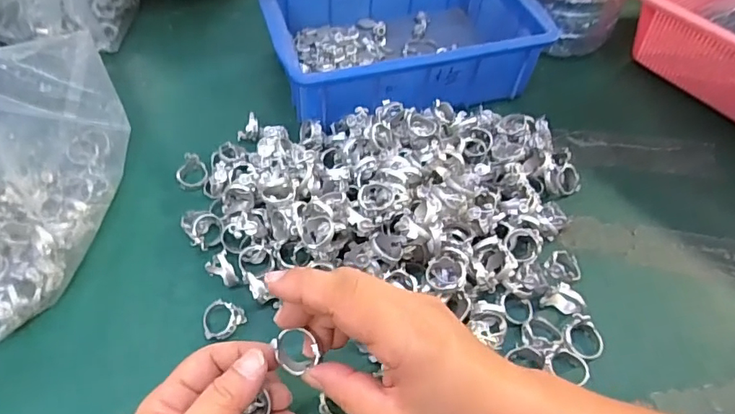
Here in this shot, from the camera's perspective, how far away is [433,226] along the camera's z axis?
33.5 cm

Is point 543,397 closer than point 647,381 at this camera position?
Yes

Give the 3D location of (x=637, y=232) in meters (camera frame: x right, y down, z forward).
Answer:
(0.210, 0.020, 0.406)

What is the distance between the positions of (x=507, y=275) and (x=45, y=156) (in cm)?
37.1

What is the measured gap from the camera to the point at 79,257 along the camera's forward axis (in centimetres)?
35.5

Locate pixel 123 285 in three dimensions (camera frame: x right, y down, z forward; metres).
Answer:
(-0.180, 0.058, 0.348)

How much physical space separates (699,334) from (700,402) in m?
0.048

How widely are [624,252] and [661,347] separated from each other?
0.076 m

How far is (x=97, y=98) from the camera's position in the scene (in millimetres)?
411

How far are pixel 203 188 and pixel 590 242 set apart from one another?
12.28 inches

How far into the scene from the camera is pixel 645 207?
1.394 ft

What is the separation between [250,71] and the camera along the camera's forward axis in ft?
1.647

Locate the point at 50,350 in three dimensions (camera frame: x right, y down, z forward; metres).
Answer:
(-0.213, 0.096, 0.314)

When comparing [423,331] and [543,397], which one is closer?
[423,331]

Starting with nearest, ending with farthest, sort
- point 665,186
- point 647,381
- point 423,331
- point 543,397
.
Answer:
1. point 423,331
2. point 543,397
3. point 647,381
4. point 665,186

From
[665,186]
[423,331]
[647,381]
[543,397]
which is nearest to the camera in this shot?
[423,331]

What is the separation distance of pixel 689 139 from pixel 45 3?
0.607 metres

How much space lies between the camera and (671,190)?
444mm

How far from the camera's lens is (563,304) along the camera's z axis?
1.179 feet

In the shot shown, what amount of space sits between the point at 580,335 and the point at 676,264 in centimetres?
10.2

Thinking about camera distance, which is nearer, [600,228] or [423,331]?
[423,331]

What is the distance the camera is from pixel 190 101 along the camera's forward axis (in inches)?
18.59

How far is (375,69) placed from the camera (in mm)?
411
